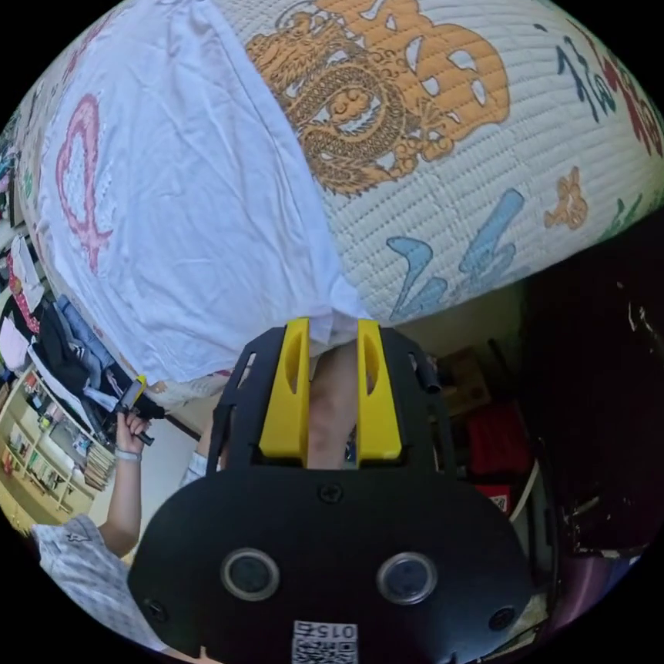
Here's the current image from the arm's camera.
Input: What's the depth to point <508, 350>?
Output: About 693 mm.
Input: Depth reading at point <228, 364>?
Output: About 289 mm.
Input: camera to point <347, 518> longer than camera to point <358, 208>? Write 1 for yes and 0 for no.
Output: 0
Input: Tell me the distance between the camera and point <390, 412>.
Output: About 70 mm.
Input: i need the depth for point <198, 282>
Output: About 198 mm.
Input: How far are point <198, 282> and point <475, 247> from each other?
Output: About 252 mm.
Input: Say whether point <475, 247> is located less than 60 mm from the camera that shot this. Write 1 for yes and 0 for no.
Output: 0
